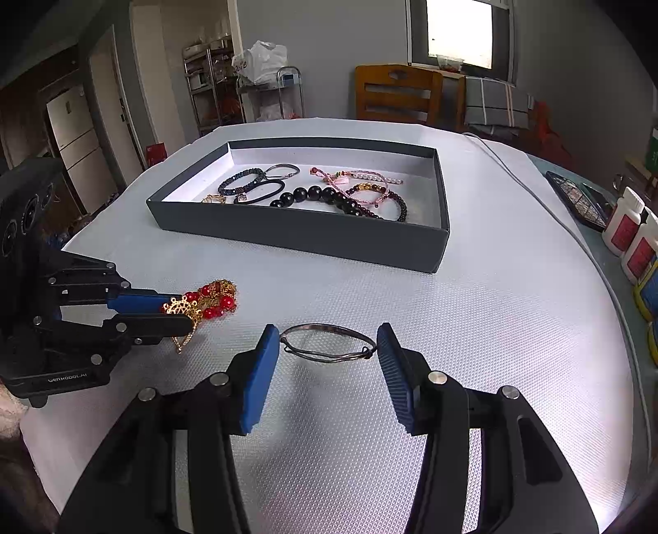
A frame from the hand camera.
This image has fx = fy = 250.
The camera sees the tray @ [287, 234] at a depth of 192 mm.
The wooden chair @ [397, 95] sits 916 mm from the camera.
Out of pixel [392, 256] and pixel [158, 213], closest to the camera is pixel [392, 256].
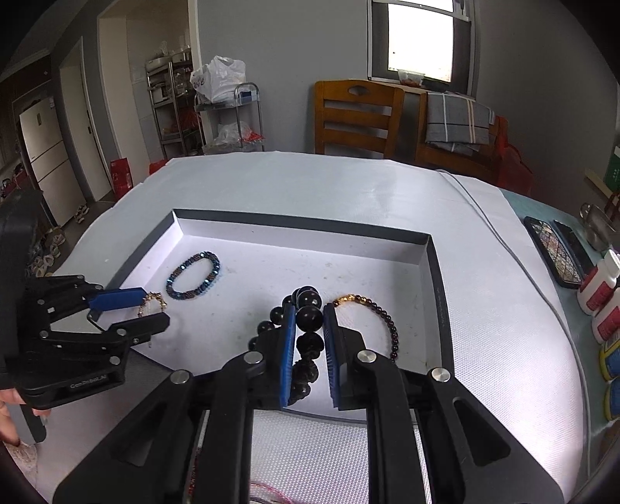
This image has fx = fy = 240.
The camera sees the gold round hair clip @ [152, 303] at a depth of 195 mm.
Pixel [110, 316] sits 182 mm from the camera.
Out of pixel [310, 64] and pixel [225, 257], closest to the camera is pixel [225, 257].
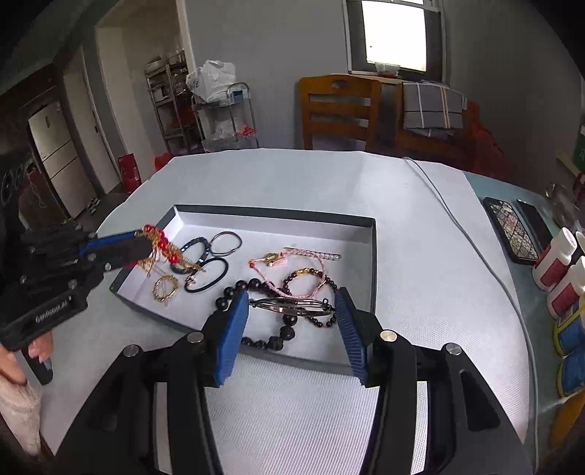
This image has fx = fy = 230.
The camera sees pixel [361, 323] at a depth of 86 mm.
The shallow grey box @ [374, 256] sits 215 mm from the camera.
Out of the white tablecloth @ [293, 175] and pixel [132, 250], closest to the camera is pixel [132, 250].
